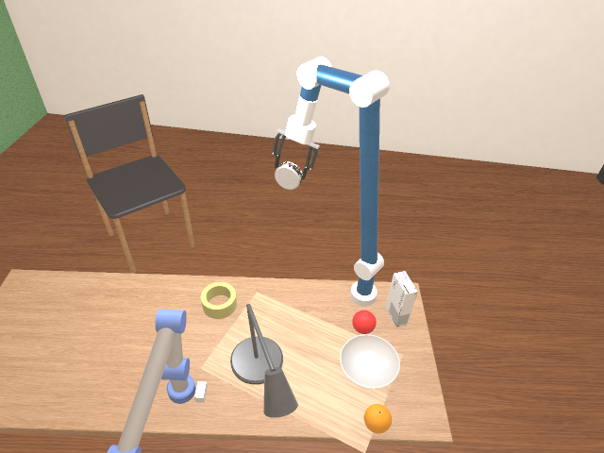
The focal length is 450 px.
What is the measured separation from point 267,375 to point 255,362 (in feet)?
0.909

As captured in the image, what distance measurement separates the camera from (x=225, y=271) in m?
2.704

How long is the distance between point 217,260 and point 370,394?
5.577 feet

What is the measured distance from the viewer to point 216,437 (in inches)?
45.81

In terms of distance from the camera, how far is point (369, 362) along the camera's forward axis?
130.9cm

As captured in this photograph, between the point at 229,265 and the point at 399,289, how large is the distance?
158.6 cm

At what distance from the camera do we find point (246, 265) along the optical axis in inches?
107.96

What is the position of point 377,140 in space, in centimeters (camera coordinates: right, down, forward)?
(18.7, -21.2, 111.7)

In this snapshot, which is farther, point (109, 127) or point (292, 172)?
point (109, 127)

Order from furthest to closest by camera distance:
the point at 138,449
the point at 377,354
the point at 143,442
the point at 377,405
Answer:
the point at 143,442 > the point at 377,354 > the point at 377,405 > the point at 138,449

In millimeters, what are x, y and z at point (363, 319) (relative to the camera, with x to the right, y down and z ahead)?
(183, 275, 1346)

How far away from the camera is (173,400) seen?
3.935ft

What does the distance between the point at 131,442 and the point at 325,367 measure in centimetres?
53.7

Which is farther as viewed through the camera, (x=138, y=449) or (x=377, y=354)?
(x=377, y=354)

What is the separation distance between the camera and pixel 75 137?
239.3 cm

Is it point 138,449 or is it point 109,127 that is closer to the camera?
point 138,449

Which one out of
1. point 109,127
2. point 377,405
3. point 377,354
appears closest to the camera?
point 377,405

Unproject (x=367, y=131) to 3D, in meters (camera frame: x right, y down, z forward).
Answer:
(0.158, -0.228, 1.095)

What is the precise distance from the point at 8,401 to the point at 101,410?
0.249 m

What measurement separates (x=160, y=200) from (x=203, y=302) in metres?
1.235

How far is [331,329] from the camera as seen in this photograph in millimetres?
1392

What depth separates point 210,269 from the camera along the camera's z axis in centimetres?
271.2

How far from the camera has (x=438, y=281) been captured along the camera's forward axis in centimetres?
269.4
